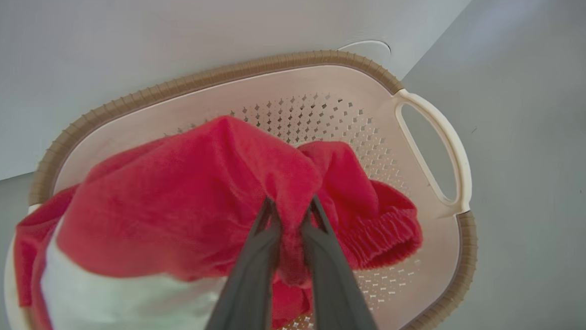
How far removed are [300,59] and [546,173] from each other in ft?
1.39

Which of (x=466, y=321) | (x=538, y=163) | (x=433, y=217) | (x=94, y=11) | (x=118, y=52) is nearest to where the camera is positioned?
(x=94, y=11)

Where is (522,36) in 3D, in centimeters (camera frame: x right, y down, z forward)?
(45.4, -25.3, 44.1)

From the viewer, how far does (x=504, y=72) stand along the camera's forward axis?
1.328 ft

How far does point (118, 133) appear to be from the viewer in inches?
7.21

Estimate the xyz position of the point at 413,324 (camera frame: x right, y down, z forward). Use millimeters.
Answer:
(79, 105, 160)

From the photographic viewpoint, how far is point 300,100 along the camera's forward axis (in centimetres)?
24.2

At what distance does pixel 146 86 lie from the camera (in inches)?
7.41

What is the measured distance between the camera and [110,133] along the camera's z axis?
0.589 ft

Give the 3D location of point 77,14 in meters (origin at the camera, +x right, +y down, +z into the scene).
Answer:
(-0.110, -0.077, 0.118)

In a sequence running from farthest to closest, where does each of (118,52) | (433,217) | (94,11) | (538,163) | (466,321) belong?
(538,163) → (466,321) → (433,217) → (118,52) → (94,11)

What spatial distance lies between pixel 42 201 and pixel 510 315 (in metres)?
0.47

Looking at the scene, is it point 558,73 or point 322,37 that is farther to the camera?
point 558,73

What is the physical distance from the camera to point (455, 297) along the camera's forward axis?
15.9 cm

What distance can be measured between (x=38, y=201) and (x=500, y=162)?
1.673 ft

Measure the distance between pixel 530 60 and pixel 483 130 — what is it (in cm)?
22.1

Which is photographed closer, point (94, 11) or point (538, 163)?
point (94, 11)

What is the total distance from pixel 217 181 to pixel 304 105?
0.15m

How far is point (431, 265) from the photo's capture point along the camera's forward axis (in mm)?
182

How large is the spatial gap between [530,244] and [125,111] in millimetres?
486

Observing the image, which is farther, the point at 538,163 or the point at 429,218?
the point at 538,163

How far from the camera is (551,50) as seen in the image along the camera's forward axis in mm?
439

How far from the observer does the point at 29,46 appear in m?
0.12
